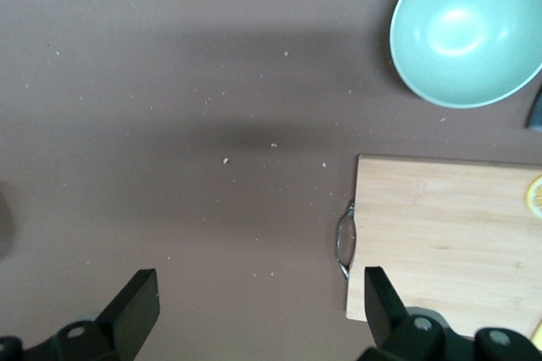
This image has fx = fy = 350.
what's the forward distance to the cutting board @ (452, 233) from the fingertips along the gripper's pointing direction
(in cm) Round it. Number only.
23

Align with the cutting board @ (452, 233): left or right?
right

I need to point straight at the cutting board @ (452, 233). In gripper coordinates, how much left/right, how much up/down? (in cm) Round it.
21 right, 7 down

